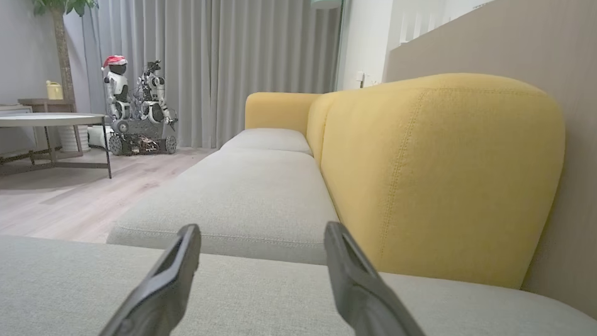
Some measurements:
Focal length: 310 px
Point to a low table, then give the depth in m. If it isn't there, say 'none'.
Answer:
(x=41, y=122), 1.80 m
What is the distance between the camera and point (x=223, y=82)?
Answer:
3.73 m
What's the depth to point (x=178, y=0)?
Answer:
3.56 m
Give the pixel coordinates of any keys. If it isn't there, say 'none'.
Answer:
none
